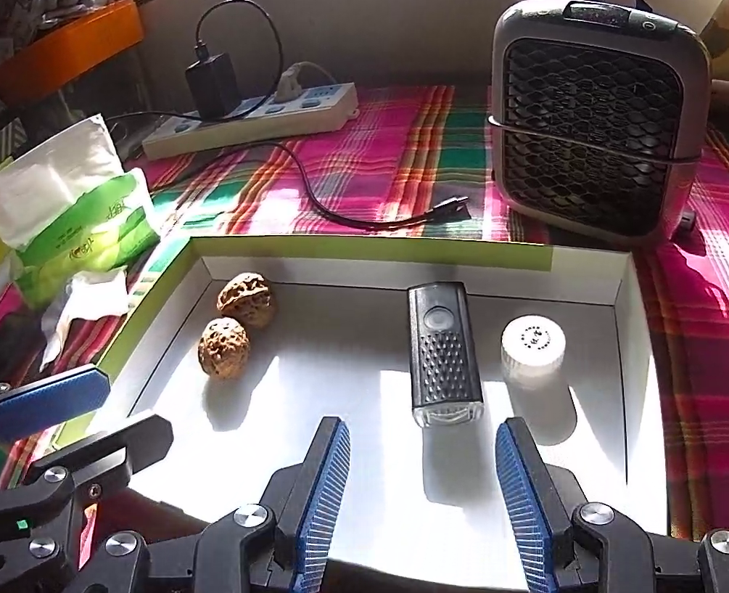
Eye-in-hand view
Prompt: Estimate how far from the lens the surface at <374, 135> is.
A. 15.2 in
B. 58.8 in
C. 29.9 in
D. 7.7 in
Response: A

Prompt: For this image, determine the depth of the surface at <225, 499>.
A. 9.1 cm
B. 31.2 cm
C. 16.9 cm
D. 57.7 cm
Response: C

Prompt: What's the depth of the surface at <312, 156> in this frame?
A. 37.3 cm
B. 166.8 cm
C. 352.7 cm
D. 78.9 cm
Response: A

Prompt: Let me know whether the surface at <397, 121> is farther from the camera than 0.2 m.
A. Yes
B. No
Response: A

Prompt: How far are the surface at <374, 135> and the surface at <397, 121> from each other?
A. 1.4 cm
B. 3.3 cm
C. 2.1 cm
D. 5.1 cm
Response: B

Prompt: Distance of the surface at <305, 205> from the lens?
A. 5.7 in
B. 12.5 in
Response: B

